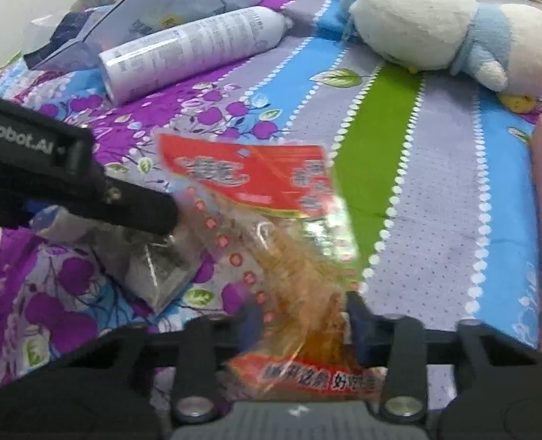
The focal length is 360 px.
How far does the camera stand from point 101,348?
77 mm

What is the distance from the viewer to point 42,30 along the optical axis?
330mm

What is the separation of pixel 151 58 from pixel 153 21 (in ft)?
0.171

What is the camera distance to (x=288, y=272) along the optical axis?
0.442ft

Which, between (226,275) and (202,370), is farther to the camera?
(226,275)

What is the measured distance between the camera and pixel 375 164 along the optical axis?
0.239 meters

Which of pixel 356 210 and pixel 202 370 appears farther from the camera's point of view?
pixel 356 210

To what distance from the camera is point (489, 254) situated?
18.0cm

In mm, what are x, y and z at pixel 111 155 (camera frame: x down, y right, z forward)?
(-48, -121, 248)

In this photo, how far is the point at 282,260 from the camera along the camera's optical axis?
138 millimetres

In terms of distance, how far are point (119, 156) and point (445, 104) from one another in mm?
291

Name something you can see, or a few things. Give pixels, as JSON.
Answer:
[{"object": "clear packet", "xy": [160, 267]}]

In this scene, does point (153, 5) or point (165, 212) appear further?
point (153, 5)

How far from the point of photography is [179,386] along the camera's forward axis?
63mm

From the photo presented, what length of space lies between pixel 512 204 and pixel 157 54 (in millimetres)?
333

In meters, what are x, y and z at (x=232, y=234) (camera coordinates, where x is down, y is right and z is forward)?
(0.006, -0.016, 0.150)

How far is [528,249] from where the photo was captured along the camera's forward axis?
0.176 meters

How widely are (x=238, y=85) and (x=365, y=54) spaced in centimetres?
15.5
